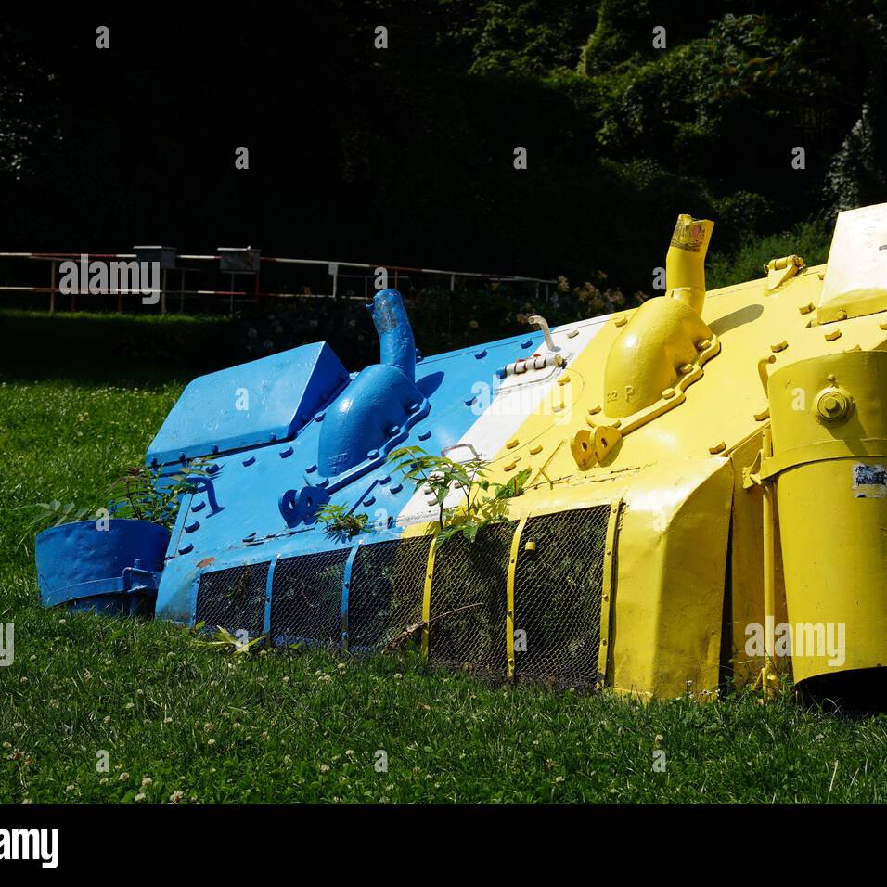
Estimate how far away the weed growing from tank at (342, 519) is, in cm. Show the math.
Opposite edges: (317, 515), (368, 526)
Actual span ~ 23.8 cm
Span in pixels = sqrt((368 - 317)**2 + (526 - 515)**2) = 52 px
Focal length ~ 1460 px
Depth = focal length * actual span / span in pixels = 1460 * 23.8 / 52 = 668.2 cm
